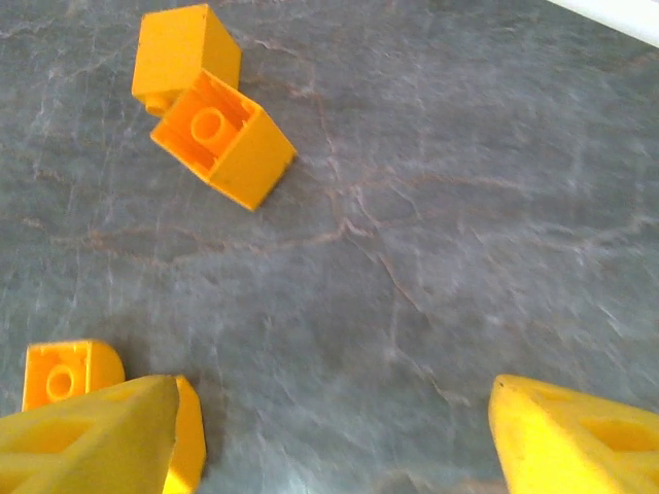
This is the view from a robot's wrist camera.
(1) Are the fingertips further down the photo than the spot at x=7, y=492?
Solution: No
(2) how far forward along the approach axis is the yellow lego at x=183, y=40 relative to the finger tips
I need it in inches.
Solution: Around 4.5 in
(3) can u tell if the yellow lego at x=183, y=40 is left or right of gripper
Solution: Left
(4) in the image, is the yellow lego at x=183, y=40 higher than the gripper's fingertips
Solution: Yes
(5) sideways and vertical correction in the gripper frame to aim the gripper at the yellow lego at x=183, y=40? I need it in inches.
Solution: 2.4 in left; 3.0 in up
